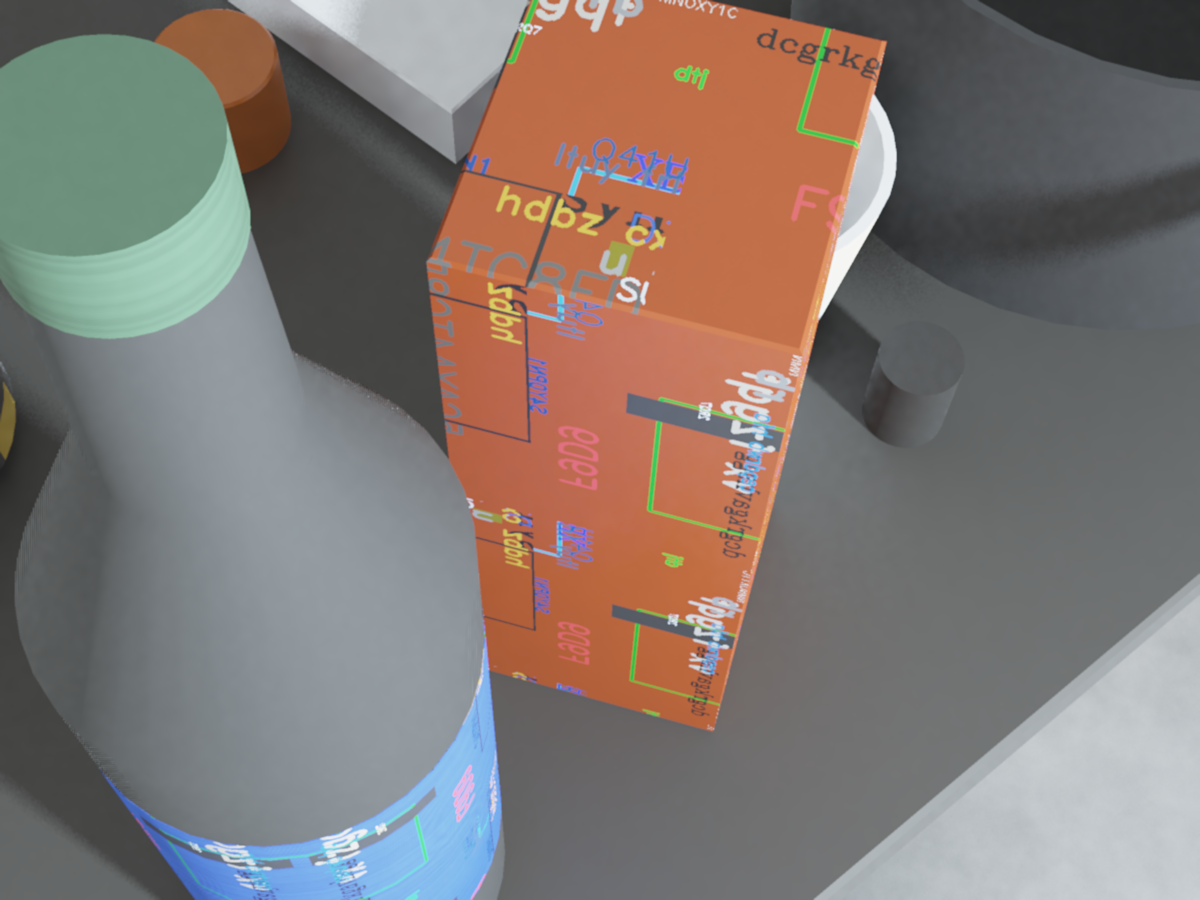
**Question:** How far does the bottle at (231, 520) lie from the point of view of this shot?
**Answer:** I'd say 9.9 inches.

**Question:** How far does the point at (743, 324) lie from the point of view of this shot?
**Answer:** I'd say 12.2 inches.

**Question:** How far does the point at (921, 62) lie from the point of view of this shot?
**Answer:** I'd say 19.0 inches.

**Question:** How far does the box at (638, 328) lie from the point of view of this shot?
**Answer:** I'd say 12.4 inches.

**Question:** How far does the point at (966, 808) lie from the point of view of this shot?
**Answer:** I'd say 48.1 inches.

